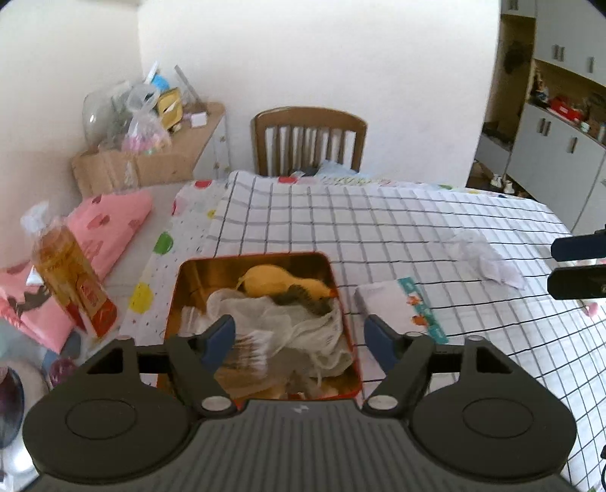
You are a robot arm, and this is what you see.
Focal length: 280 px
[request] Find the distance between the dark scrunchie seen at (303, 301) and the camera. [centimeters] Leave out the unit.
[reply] 29.9
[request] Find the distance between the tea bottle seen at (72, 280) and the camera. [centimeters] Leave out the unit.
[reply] 24.5
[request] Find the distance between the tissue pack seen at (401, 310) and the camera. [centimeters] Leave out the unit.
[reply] 32.8
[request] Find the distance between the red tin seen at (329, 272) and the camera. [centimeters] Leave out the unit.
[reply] 33.0
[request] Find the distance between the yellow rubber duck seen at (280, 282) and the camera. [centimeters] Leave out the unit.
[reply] 31.9
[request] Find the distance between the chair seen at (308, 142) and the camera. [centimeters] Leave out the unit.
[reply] 113.7
